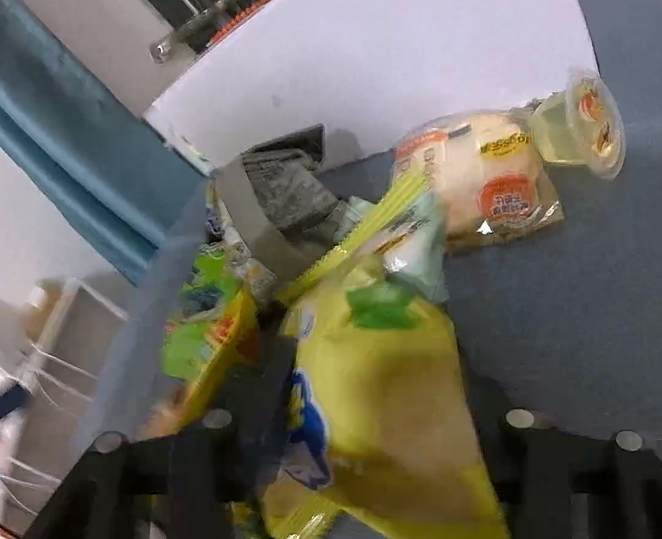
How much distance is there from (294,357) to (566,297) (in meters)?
0.09

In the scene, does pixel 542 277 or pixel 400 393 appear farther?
pixel 542 277

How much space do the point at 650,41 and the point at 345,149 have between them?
8.72 inches

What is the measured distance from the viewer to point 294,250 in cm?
17.5

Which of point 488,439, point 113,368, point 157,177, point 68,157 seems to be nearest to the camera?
point 488,439

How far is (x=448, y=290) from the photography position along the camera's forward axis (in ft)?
0.47

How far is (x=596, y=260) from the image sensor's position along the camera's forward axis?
0.359 feet

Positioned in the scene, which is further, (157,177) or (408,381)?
(157,177)

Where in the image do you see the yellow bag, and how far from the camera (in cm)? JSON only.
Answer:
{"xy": [390, 411], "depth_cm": 8.2}

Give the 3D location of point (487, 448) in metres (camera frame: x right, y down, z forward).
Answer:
(0.034, 0.040, 0.072)

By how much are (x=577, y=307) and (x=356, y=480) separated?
0.292ft

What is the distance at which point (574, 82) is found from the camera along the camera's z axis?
0.362 ft

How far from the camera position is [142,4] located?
0.68 m

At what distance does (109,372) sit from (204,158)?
0.730ft

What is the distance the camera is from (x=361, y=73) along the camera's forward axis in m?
0.19

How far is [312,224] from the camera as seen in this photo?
0.18m

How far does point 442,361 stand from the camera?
9.2 centimetres

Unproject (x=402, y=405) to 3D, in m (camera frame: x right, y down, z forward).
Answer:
(0.016, 0.032, 0.083)
